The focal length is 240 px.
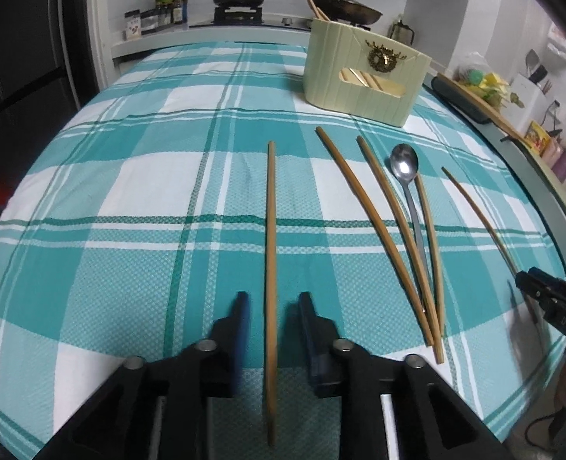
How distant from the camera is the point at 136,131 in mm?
215

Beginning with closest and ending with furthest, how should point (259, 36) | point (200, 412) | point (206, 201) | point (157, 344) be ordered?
point (200, 412) → point (157, 344) → point (206, 201) → point (259, 36)

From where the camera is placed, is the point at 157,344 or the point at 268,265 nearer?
the point at 157,344

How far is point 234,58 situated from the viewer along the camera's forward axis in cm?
42.3

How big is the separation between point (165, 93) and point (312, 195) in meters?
0.282

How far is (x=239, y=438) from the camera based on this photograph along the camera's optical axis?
81mm

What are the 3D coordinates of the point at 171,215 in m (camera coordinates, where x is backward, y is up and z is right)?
(-0.155, 0.011, -0.078)

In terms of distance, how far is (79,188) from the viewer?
15.9 cm

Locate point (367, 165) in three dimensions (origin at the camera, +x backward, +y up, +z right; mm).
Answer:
(-222, 64, 84)

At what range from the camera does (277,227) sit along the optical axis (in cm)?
16.1

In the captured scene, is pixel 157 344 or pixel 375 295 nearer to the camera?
pixel 157 344

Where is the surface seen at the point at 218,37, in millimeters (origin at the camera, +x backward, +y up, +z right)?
(-519, 569, -181)

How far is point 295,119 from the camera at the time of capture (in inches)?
10.20

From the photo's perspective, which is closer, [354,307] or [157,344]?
[157,344]

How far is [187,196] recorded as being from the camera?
6.58 inches

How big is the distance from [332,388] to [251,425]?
0.058 m

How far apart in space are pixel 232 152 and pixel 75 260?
15.9 centimetres

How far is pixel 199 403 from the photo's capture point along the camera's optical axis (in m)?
0.050

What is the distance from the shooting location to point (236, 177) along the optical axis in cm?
18.5

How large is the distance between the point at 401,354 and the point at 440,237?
117 millimetres

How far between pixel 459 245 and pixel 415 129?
226 mm

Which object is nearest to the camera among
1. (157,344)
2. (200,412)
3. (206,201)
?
(200,412)

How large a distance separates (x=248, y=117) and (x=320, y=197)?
13.8cm
